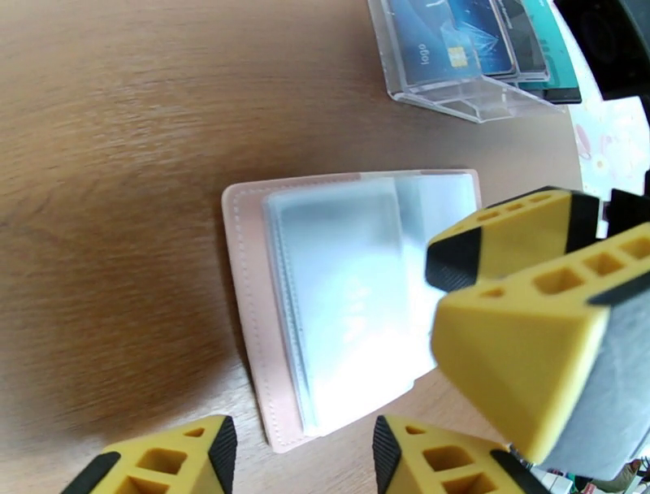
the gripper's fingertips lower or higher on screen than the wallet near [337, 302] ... lower
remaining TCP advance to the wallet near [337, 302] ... 4.7cm
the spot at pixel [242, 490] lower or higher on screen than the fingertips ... lower
